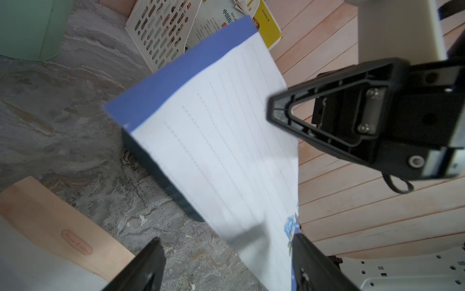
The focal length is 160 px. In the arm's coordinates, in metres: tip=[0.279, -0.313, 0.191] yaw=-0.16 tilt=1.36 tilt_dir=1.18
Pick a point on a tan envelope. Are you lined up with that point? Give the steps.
Tan envelope: pixel (62, 226)
Where the gripper would land if lowered vertically: (228, 241)
Gap right in the picture ≈ -0.069 m
Gap up in the picture ≈ 0.028 m
Picture right, in the arm's axes = (cos(yaw), sin(yaw)) = (cos(-0.16), sin(-0.16)) = (0.987, -0.159)
Picture up, in the arm's axes = (-sin(yaw), cos(yaw)) = (0.159, 0.987)
Move = gap right × picture right + gap up × picture up = -0.069 × (0.987, -0.159) + 0.028 × (0.159, 0.987) = (-0.064, 0.039) m
New position = tip + move = (0.279, -0.313) + (-0.064, 0.039) = (0.215, -0.274) m
Length of the move = √((-0.064)² + 0.039²) = 0.075 m
Lined up (within 0.02 m)? 0.075 ≥ 0.02, so no
